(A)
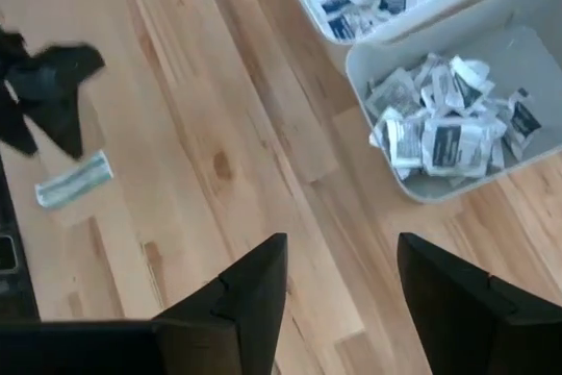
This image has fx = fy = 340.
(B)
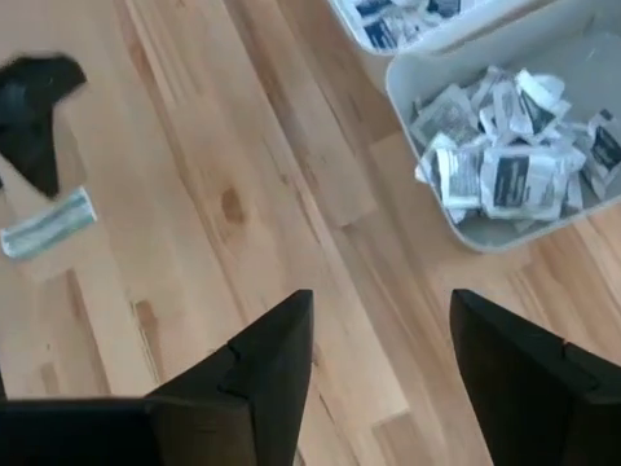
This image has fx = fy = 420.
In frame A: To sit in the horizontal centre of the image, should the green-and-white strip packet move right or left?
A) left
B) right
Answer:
B
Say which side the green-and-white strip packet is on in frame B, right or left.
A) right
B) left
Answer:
B
